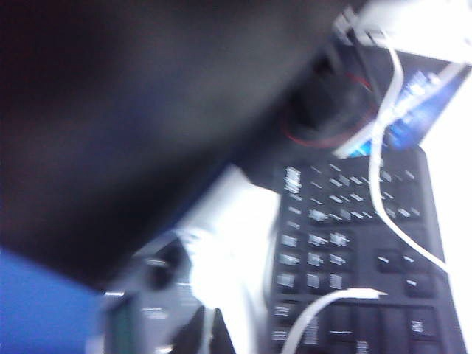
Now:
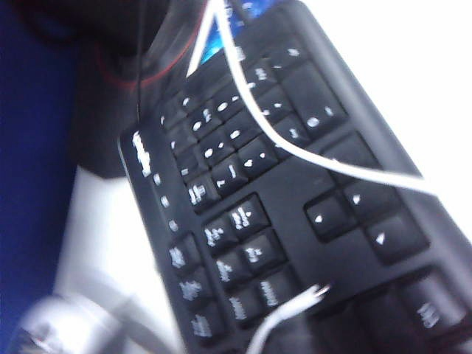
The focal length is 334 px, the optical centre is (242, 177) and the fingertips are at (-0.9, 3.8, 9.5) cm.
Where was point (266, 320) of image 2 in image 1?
[330, 293]
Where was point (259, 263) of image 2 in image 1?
[340, 266]
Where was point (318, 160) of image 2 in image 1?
[398, 232]
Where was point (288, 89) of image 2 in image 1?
[399, 192]
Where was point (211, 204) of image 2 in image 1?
[323, 224]
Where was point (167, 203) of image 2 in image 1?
[297, 212]
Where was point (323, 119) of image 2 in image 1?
[412, 214]
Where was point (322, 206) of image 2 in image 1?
[388, 255]
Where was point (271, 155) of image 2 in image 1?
[373, 218]
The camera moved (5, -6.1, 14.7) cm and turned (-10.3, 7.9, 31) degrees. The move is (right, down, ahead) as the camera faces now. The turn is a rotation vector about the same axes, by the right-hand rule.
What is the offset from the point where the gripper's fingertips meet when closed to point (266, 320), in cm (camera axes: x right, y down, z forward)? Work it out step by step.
Same point in image 1: (330, 293)
Lens distortion: small
Corrected for the turn = (330, 293) rotated by (10.3, -7.9, -31) degrees = (311, 184)
Disparity in y = 184 - 320 = -136 px
Pixels from centre = 184 - 177 = 7 px
Depth = (focal length * move down - pixels from centre * move ahead) / disparity = (334 * (-6.1) - 7 * 14.7) / (-136) = (-2037.4 - 102.9) / (-136) = -2140.3 / (-136) = 15.7 cm
Right of the camera = (x - centre x) * depth / focal length = (266 - 242) * 15.7 / 334 = 1.1 cm
Down from the camera = (y - centre y) * depth / focal length = (320 - 177) * 15.7 / 334 = 6.7 cm
From the fingertips = (right, down, depth) - fingertips = (1.1, 6.7, 15.7) - (-0.9, 3.8, 9.5) = (2.0, 2.9, 6.2) cm
Is that point where the fingertips would close? no
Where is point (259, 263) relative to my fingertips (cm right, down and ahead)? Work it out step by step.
Same point in image 1: (340, 266)
Lens distortion: small
Corrected for the turn = (340, 266) rotated by (10.3, -7.9, -31) degrees = (307, 157)
Disparity in y = 157 - 263 = -106 px
Pixels from centre = 157 - 177 = -20 px
Depth = (focal length * move down - pixels from centre * move ahead) / disparity = (334 * (-6.1) - (-20) * 14.7) / (-106) = (-2037.4 - (-294)) / (-106) = -1743.4 / (-106) = 16.4 cm
Right of the camera = (x - centre x) * depth / focal length = (259 - 242) * 16.4 / 334 = 0.8 cm
Down from the camera = (y - centre y) * depth / focal length = (263 - 177) * 16.4 / 334 = 4.2 cm
From the fingertips = (right, down, depth) - fingertips = (0.8, 4.2, 16.4) - (-0.9, 3.8, 9.5) = (1.7, 0.4, 6.9) cm
Is that point where the fingertips would close? no
